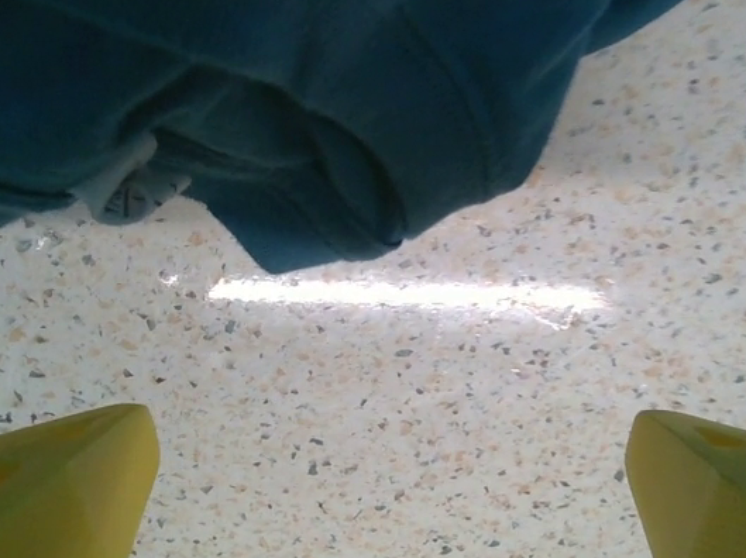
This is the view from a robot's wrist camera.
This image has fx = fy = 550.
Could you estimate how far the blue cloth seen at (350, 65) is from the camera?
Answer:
It's 7.0 cm away.
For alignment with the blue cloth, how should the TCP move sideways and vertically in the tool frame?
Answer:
Move 0.6 cm left and 6.0 cm up to align with the blue cloth.
